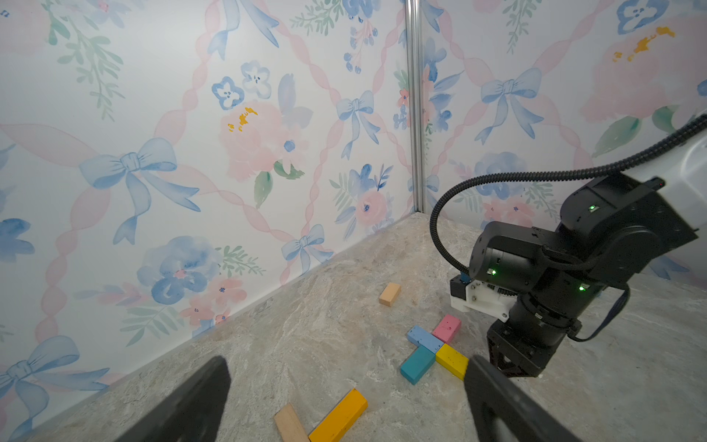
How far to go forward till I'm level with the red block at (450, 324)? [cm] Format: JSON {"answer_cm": 27.5}
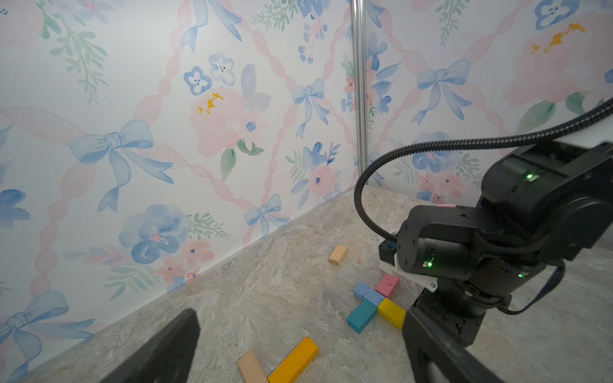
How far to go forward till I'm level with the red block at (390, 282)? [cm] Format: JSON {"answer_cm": 27.3}
